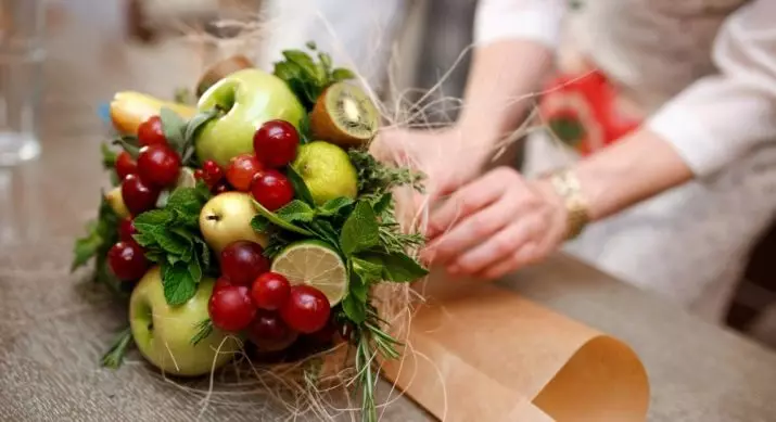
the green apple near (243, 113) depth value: 78.0 centimeters
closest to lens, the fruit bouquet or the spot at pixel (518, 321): The fruit bouquet
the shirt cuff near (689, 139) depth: 102.8 centimeters
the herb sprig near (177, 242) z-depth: 75.2 centimeters
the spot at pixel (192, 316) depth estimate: 75.8 centimeters
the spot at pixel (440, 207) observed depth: 87.0 centimeters
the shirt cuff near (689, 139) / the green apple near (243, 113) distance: 44.7 centimeters
